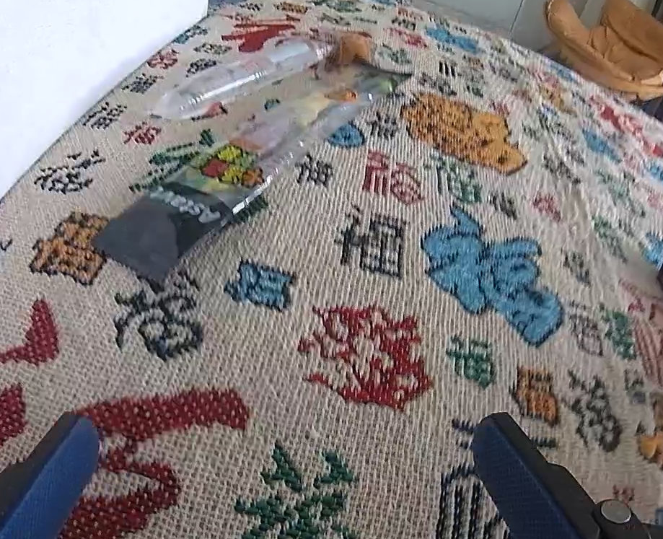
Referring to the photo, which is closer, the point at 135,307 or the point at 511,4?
the point at 135,307

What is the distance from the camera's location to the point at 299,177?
0.686 ft

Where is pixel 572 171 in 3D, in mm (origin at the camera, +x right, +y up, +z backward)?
(183, 74, -295)

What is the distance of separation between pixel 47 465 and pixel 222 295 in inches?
3.62

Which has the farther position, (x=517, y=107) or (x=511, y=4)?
(x=511, y=4)

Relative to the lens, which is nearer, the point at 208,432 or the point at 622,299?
the point at 208,432

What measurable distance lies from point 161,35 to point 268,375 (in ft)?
0.871

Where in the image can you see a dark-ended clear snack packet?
(234, 174)

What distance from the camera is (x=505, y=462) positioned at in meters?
0.091

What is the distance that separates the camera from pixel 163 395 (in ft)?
0.419

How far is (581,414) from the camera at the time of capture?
157 mm

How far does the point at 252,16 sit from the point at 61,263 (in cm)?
32.0

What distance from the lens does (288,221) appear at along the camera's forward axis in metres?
0.188

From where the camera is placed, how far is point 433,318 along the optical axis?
17.2 cm

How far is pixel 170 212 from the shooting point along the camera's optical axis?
165mm

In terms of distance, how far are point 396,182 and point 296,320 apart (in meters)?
0.105

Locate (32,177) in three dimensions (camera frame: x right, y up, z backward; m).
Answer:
(-0.141, 0.046, -0.174)

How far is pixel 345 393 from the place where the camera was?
14.3cm
